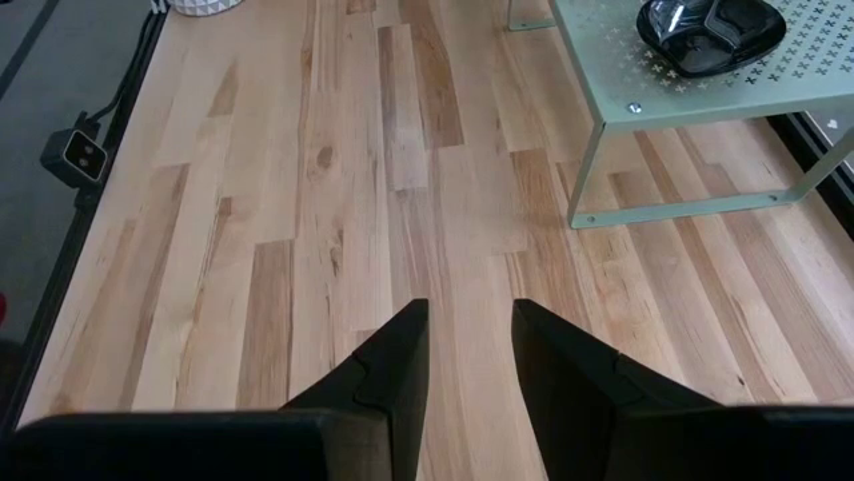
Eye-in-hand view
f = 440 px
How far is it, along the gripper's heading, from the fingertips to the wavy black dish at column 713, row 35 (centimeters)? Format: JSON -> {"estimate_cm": 22.3}
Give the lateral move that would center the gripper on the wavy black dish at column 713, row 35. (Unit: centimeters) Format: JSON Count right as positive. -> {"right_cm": 17.5}
